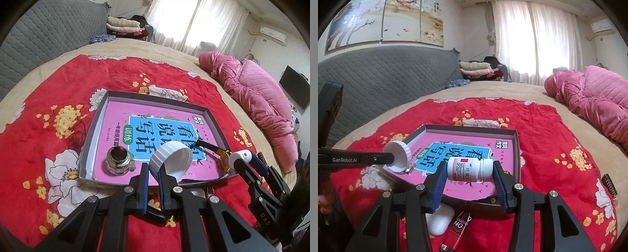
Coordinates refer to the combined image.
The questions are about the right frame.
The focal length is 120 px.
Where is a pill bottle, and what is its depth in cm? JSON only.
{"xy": [469, 169], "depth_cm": 11.2}
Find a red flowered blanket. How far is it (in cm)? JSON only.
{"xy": [540, 124], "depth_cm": 39.8}
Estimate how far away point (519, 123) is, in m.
0.424
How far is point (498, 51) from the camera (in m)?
2.225
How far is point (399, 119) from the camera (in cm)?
53.7
